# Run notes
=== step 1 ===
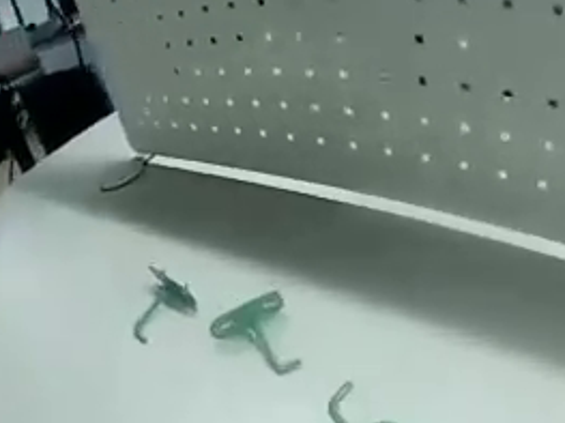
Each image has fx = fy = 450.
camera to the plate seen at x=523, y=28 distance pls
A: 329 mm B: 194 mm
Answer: B
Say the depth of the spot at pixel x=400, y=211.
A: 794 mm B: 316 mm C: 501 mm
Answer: B
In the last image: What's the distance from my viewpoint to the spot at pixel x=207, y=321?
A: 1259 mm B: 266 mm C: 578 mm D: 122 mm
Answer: B
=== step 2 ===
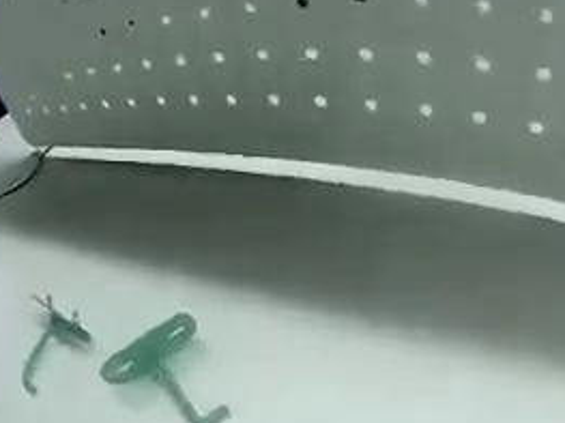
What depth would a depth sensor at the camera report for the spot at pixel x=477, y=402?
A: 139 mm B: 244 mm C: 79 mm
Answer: A
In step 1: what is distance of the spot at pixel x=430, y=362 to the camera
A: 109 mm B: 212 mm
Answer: B
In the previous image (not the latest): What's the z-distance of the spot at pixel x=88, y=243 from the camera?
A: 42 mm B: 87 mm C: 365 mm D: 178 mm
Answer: C
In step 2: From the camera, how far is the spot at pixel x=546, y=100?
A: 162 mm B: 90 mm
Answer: A
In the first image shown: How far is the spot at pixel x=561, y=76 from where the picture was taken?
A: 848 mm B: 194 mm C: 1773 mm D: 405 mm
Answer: B
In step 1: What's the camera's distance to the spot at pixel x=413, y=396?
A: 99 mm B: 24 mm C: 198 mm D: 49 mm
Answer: C
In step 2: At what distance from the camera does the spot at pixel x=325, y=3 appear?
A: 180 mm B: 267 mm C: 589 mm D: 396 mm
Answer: A
